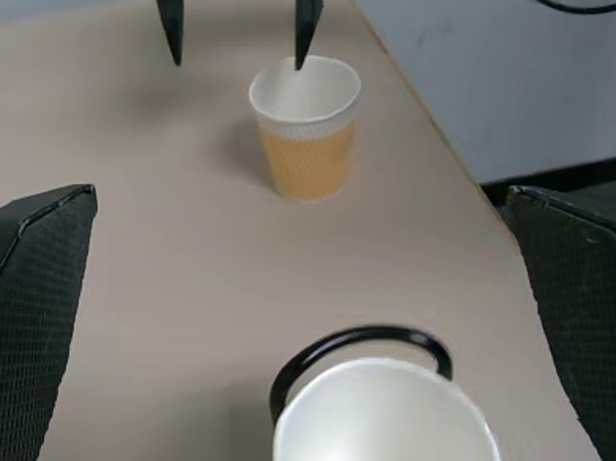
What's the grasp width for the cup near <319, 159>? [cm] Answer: 6.1
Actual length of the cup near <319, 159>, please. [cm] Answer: 9.7
